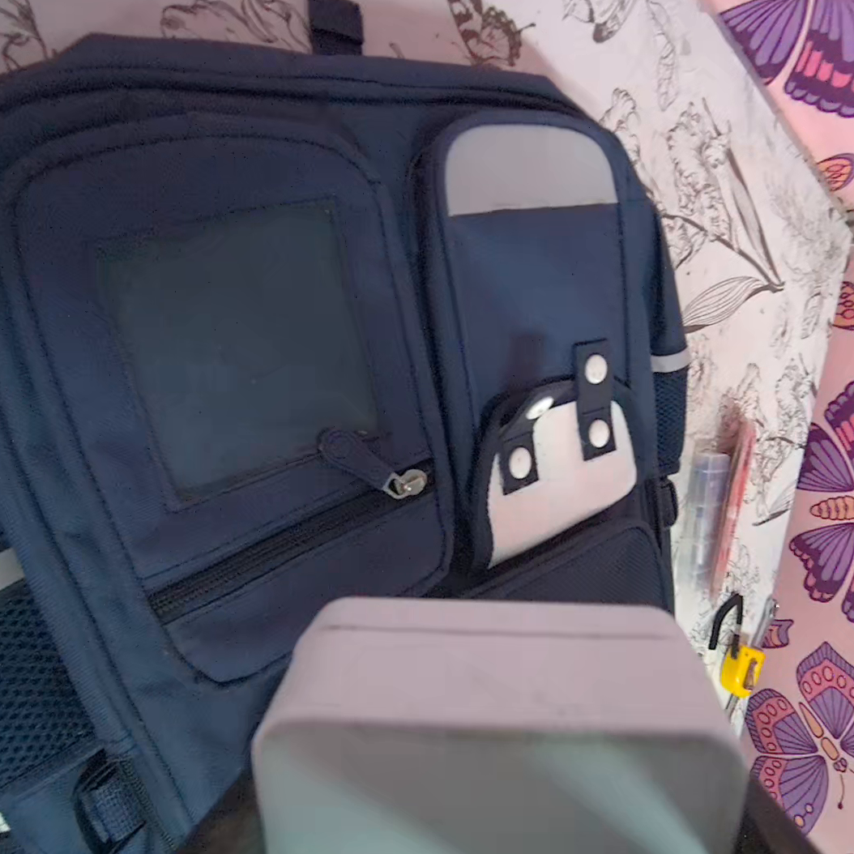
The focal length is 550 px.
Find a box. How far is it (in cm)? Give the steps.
Position in the image: (495, 777)
Edge pixels: (254, 773), (747, 773)
Size in pixels = 747 - 254 = 493 px
Physical size ≈ 6.1 cm
Distance = focal length × physical size / size in pixels = 550 × 6.1 / 493 = 6.8 cm
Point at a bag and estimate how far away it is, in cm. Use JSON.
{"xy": [215, 356], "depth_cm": 18.3}
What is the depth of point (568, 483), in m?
0.286
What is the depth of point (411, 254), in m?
0.225
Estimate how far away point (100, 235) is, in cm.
15.9
